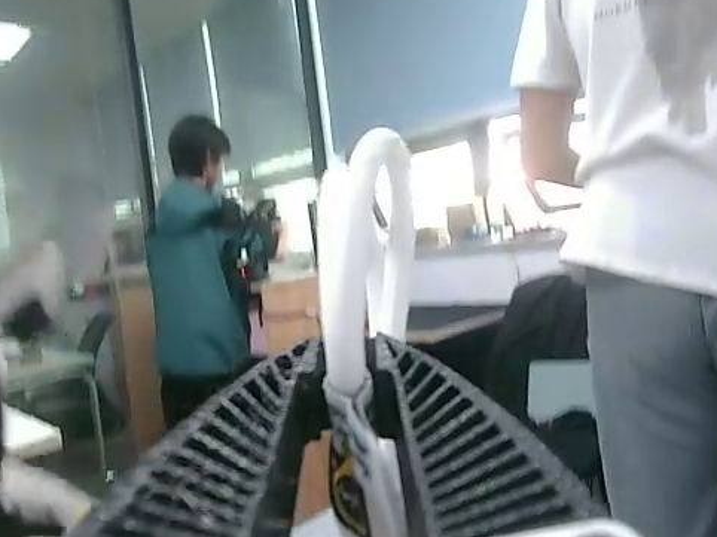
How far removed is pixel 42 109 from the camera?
9.756ft

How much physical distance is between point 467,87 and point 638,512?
82.36 inches

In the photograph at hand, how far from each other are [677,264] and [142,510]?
30.49 inches

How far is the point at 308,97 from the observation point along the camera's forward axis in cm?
346.2

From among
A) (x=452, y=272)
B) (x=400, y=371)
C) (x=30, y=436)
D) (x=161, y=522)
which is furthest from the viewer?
(x=452, y=272)

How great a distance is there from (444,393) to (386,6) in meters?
3.106

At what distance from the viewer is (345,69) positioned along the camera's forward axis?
3213 millimetres

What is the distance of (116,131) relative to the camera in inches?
121.95

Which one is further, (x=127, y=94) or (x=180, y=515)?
(x=127, y=94)

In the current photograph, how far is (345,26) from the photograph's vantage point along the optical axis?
3.188 meters

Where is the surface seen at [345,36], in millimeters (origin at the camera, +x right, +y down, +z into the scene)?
(-61, -1115, 3194)

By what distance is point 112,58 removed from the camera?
3.123 meters

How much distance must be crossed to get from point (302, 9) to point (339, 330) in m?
3.620

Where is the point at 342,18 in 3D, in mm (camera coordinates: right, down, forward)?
(-76, -1201, 3193)

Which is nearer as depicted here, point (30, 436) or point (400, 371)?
point (400, 371)

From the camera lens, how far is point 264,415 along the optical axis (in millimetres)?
106

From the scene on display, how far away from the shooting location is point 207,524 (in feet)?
0.283

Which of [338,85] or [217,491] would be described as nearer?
[217,491]

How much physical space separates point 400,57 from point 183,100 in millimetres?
1124

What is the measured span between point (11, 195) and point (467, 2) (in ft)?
6.712

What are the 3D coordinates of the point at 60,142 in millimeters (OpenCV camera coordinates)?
(-1296, -553, 2988)

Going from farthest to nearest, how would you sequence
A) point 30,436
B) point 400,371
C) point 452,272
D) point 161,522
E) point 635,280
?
point 452,272, point 30,436, point 635,280, point 400,371, point 161,522

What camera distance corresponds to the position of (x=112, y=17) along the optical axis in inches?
123.41
